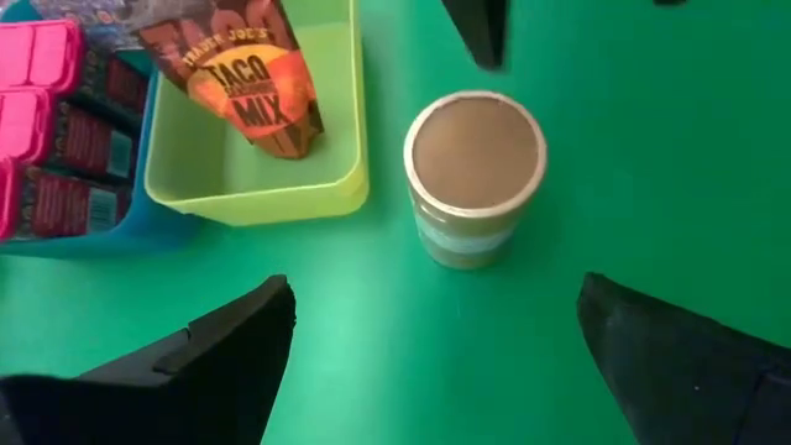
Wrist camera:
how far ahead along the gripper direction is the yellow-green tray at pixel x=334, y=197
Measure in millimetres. about 134 mm
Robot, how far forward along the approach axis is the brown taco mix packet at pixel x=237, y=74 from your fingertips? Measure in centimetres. about 14.9 cm
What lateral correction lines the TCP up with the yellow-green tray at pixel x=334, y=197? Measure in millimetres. 49 mm to the left
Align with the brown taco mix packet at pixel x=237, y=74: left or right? left
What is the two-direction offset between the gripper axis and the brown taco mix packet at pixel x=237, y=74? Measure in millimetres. 104 mm to the left; 59 mm up
